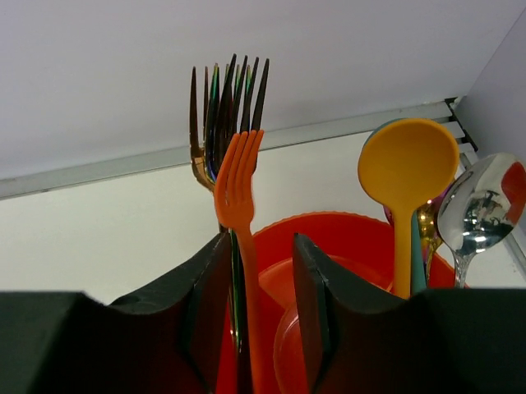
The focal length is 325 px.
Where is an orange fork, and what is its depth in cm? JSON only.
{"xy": [239, 189], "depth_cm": 14.5}
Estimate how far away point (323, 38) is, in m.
0.262
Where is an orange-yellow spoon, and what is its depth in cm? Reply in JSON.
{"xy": [409, 169], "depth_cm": 13.5}
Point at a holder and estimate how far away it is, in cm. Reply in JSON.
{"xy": [345, 238], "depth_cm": 20.0}
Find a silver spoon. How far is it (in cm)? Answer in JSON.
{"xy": [480, 205], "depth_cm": 13.3}
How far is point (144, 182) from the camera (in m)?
0.310
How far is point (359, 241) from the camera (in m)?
0.199
